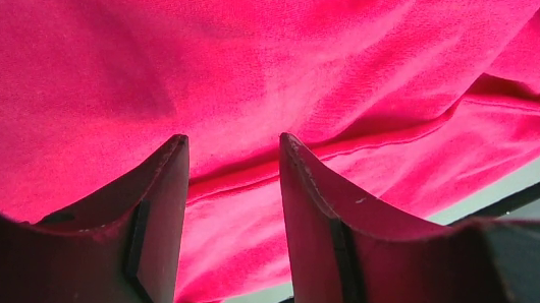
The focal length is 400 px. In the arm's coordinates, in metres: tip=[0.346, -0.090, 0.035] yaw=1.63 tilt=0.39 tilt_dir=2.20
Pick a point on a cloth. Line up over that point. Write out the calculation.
Cloth: pixel (104, 1)
Spot straight below the gripper: (221, 119)
Error right in the picture ≈ -0.035 m
Error up in the picture ≈ 0.057 m
Picture right, in the arm's axes = (cos(yaw), sin(yaw)) = (cos(1.63), sin(1.63)) = (-0.059, 0.998)
Picture up, in the arm's axes = (-sin(yaw), cos(yaw)) = (-0.998, -0.059)
Move = error right * picture right + error up * picture up = -0.035 * (-0.059, 0.998) + 0.057 * (-0.998, -0.059) = (-0.055, -0.038) m
New position = tip + move = (0.346, -0.090) + (-0.055, -0.038) = (0.291, -0.128) m
Length of the move = sqrt((-0.055)^2 + (-0.038)^2) = 0.067 m
Lined up before the move (within 0.02 m)? 0.067 >= 0.02, so no
